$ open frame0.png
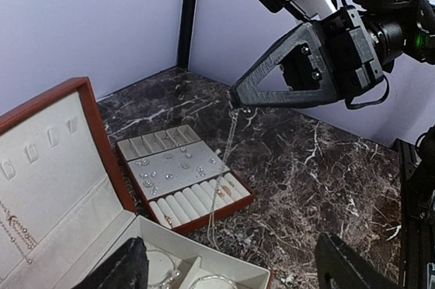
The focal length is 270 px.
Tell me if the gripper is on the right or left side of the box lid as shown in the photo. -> right
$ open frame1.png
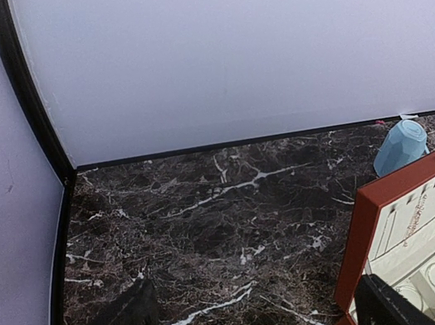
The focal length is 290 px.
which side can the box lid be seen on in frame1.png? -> right
